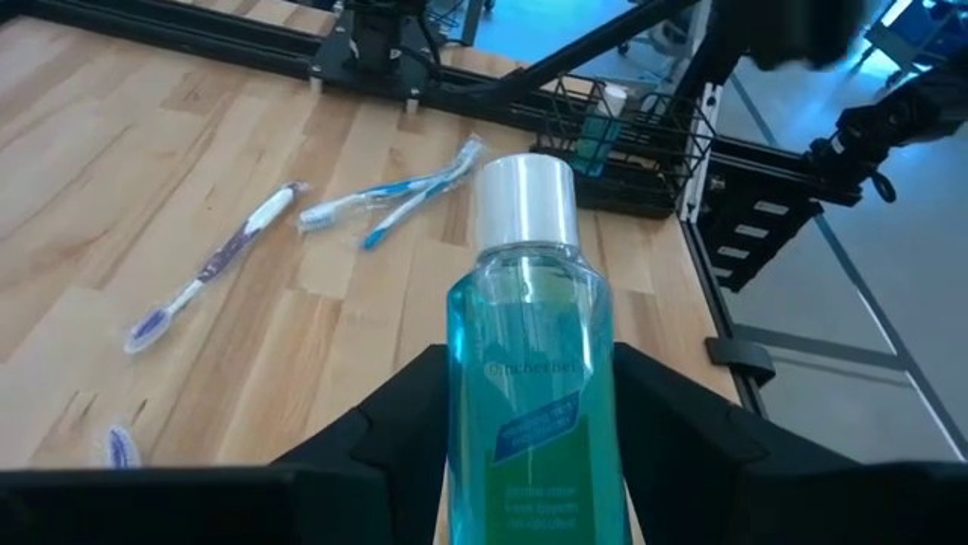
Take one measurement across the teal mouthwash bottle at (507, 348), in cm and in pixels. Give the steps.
Physical size ≈ 3.3 cm
Opposite edges: (448, 349), (613, 348)
Size in pixels = sqrt((613 - 448)^2 + (349 - 348)^2) = 165 px
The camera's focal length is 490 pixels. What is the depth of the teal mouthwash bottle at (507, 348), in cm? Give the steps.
Depth = focal length * physical size / size in pixels = 490 * 3.3 / 165 = 9.8 cm
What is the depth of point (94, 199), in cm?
37.3
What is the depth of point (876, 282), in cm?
213.7
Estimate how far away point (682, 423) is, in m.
0.070
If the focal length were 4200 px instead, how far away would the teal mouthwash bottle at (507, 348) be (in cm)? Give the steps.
Depth = focal length * physical size / size in pixels = 4200 * 3.3 / 165 = 84.0 cm
